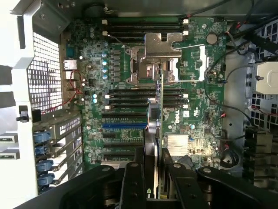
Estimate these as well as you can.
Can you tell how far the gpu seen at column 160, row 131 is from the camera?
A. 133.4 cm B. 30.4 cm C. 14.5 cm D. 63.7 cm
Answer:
C.
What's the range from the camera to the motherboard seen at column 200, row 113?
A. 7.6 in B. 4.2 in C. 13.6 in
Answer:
C.
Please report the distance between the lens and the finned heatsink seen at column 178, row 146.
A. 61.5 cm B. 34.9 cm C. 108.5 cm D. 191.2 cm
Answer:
B.
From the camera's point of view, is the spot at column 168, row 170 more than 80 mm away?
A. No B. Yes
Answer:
B.
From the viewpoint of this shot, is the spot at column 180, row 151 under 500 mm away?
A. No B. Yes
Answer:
B.
